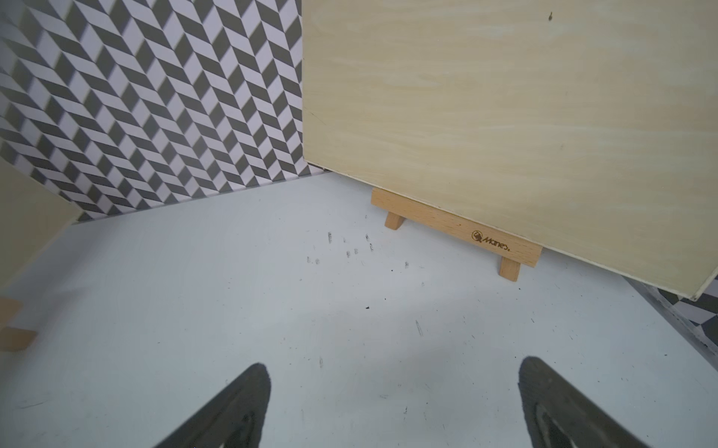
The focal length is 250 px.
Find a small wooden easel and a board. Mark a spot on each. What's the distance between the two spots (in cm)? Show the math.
Small wooden easel: at (519, 252), depth ≈ 24.9 cm
Board: at (532, 115), depth ≈ 21.0 cm
Gap in the image plane ≈ 11.1 cm
Depth gap = 24.9 − 21.0 = 3.9 cm
Straight-line distance = √(gap in the image plane² + depth gap²) = √(11.1² + 3.9²) = 11.8 cm
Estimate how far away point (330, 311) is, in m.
0.26
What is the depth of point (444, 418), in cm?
19.3
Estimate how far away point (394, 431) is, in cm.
18.9
